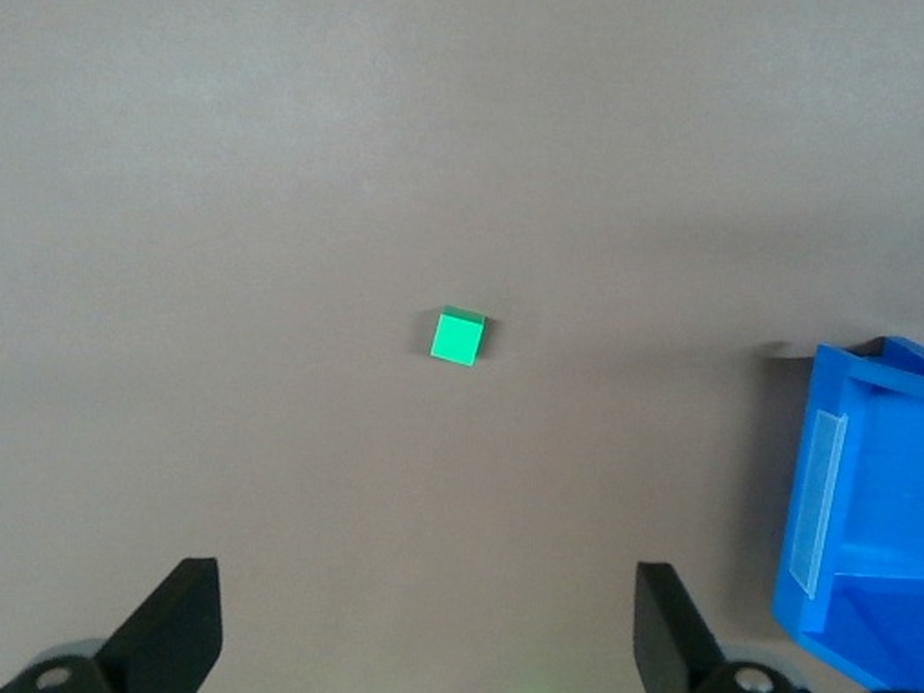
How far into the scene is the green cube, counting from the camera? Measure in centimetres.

55.6

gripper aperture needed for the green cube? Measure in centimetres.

3.6

